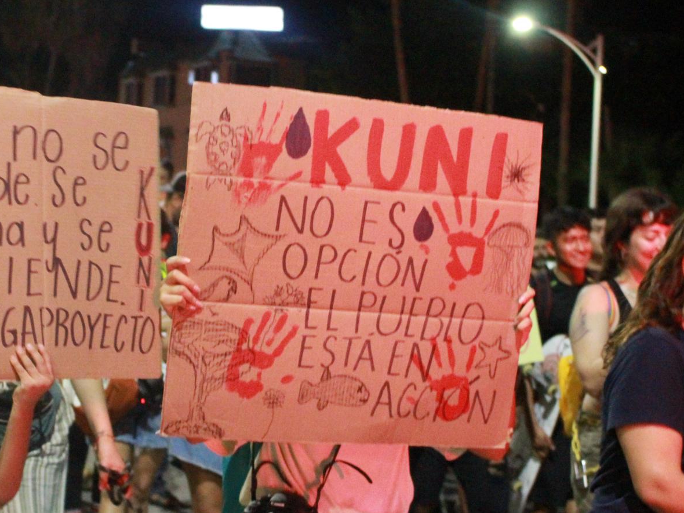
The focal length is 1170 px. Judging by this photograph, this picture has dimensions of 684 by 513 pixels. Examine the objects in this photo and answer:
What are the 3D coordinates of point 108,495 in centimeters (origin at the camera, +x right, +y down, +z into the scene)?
(-90, 92, 447)

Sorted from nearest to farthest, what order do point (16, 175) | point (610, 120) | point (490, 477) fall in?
point (16, 175) < point (490, 477) < point (610, 120)

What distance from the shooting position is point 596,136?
25679mm

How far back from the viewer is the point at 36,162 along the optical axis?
2796 mm

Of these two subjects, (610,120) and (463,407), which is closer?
(463,407)

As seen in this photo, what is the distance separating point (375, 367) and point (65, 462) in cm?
167

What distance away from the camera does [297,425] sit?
2.95 metres

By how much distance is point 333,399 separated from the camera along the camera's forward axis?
2.98m

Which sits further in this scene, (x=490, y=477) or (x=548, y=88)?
(x=548, y=88)

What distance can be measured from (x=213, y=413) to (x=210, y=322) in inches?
9.0

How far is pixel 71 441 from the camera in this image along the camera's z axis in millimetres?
6805

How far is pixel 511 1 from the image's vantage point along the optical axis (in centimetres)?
3557

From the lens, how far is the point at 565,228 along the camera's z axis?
21.8 feet

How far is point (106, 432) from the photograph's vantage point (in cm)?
437

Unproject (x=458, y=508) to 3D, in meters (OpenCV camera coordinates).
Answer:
(0.78, 1.68, 8.00)

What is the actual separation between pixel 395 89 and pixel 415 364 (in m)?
39.8

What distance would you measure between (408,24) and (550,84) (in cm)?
539

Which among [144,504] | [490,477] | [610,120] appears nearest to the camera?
[490,477]

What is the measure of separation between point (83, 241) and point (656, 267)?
1.47 m

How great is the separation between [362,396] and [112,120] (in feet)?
3.08

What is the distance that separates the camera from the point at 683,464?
290 centimetres

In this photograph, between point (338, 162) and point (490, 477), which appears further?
point (490, 477)

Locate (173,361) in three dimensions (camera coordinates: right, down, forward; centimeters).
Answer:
(-41, 26, 283)
